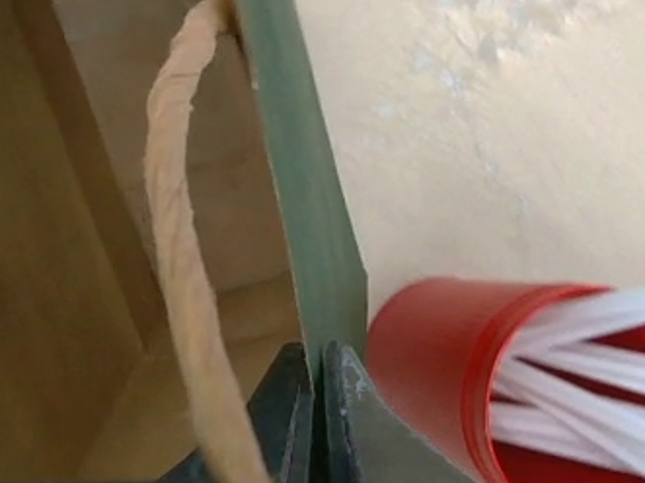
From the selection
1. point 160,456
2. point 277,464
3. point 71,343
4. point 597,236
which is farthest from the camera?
point 597,236

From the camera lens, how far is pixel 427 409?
0.361 metres

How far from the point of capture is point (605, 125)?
19.98 inches

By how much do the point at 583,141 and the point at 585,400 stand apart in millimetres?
211

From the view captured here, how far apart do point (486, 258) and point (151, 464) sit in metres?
0.303

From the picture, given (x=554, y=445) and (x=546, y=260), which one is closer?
(x=554, y=445)

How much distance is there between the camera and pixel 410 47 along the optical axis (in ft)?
1.539

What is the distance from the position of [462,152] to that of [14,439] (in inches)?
13.08

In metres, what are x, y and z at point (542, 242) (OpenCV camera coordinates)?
(0.142, 0.001, 0.492)

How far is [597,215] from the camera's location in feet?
1.655

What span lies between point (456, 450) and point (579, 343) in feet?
0.274

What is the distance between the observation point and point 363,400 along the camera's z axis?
109 millimetres

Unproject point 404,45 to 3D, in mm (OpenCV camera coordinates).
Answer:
(50, -118, 468)

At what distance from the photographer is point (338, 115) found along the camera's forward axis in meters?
0.454

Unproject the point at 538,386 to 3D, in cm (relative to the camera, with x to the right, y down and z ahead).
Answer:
(10.5, 7.1, 37.1)

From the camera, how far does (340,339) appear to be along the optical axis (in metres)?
0.151

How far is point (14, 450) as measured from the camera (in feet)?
0.712

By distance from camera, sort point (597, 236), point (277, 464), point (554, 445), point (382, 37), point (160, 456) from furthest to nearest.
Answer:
point (597, 236), point (382, 37), point (554, 445), point (160, 456), point (277, 464)

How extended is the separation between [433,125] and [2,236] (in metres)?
0.301

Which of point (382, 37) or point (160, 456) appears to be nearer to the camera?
point (160, 456)

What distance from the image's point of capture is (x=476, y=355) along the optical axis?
32.7 cm

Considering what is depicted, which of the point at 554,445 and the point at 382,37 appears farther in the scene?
the point at 382,37
